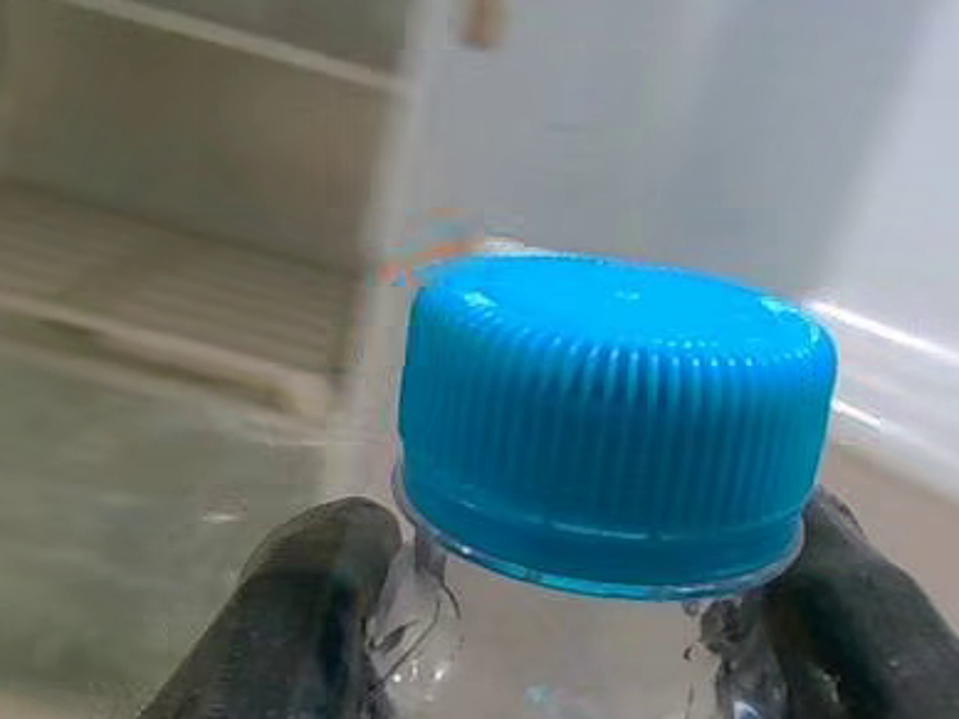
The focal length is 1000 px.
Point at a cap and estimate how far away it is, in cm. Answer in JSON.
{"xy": [614, 421], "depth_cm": 6.4}
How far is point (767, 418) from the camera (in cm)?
6.5
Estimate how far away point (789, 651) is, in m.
0.07
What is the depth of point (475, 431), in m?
0.07
